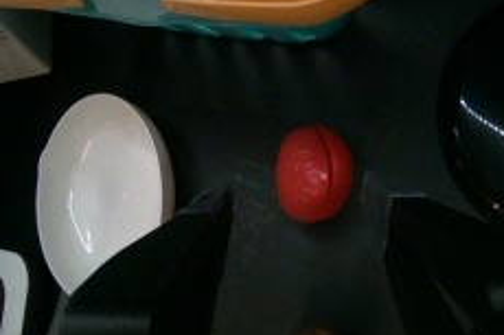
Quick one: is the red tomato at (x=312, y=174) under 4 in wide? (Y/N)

Y

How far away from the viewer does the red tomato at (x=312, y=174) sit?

19.2 cm

